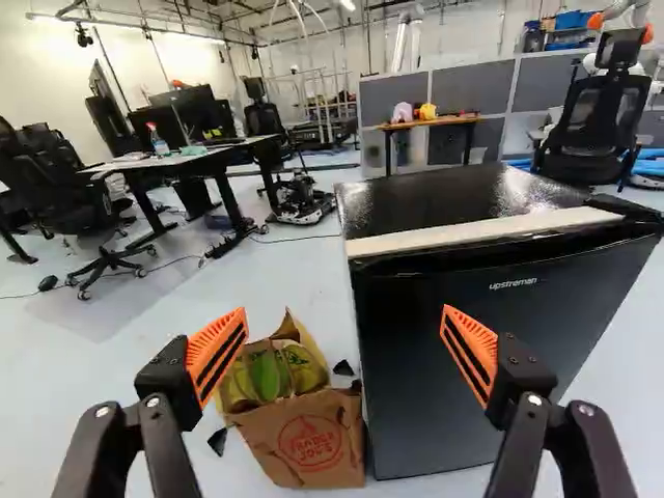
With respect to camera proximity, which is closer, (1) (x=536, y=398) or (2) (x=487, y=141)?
(1) (x=536, y=398)

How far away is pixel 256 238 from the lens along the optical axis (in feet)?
7.41

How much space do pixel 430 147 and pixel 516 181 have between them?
2786mm

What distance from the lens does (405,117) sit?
8.358ft

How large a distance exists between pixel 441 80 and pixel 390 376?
3011mm

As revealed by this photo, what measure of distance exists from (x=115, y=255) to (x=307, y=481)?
2.32m

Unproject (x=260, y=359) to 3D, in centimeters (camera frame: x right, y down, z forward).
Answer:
(-29.9, 36.6, 90.6)

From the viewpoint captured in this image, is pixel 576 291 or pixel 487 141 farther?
pixel 487 141

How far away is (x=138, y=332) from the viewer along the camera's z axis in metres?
1.40

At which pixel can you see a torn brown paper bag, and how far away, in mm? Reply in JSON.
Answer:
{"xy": [309, 440], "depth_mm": 694}

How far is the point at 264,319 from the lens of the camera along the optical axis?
4.498ft

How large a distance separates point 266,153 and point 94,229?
4.575 feet

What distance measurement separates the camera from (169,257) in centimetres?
213.5

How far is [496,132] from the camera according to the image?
2.72m

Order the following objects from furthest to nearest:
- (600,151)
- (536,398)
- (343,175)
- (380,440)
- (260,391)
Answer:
(343,175), (600,151), (260,391), (380,440), (536,398)

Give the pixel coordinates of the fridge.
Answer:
[445,352]

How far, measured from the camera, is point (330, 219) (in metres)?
2.42

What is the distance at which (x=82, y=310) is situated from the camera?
5.381 feet

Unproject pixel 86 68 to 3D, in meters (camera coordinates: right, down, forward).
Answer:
(-4.163, -3.109, 3.815)
